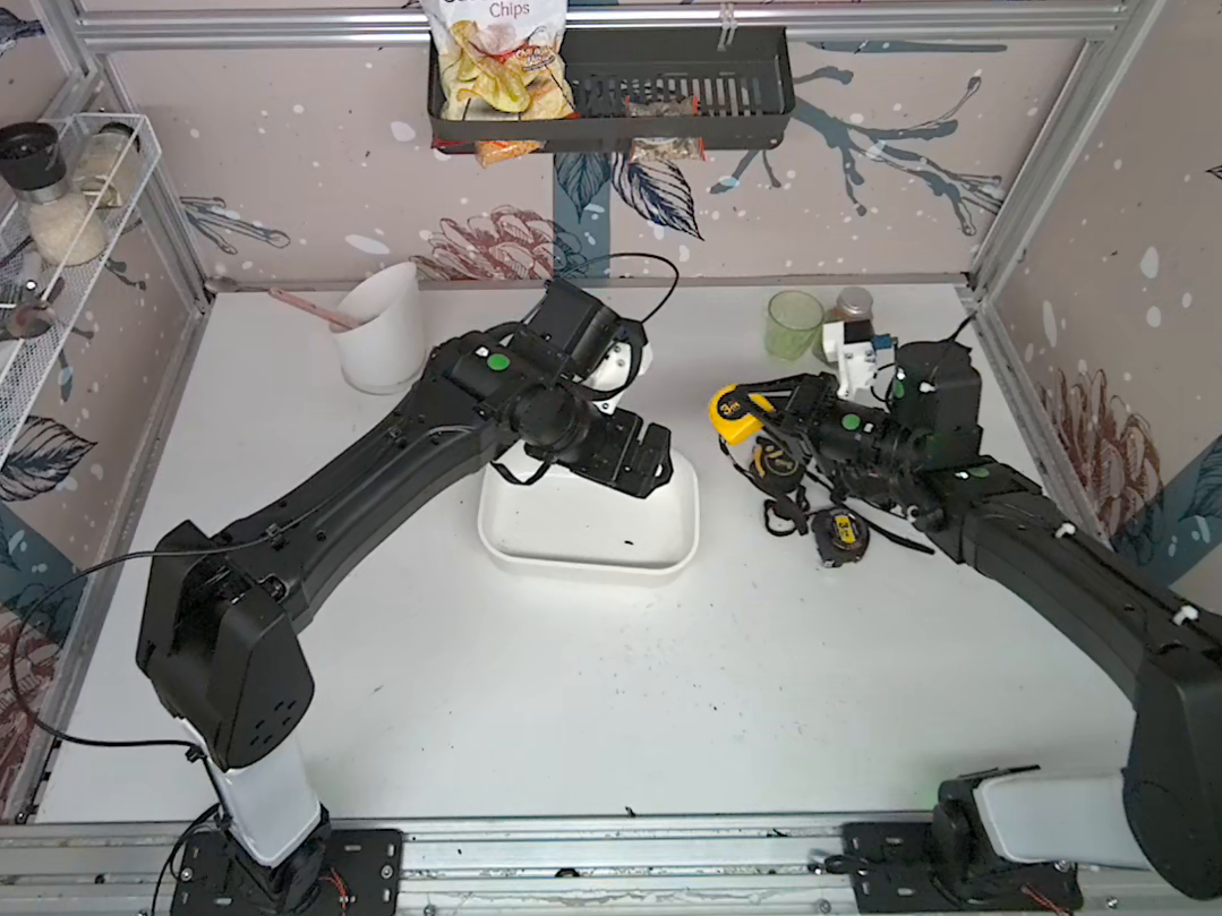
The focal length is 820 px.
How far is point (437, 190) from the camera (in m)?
1.171
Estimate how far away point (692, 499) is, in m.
0.929
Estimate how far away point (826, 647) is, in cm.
88.5
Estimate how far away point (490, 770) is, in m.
0.814
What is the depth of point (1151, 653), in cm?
46.2
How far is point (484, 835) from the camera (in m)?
0.780
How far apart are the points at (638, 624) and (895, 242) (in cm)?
71.7
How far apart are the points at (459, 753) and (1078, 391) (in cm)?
88.7
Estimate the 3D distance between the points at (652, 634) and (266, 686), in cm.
54.1
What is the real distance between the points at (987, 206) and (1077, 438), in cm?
35.8
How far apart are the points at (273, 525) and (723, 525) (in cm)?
62.9
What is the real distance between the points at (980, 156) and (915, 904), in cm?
91.6
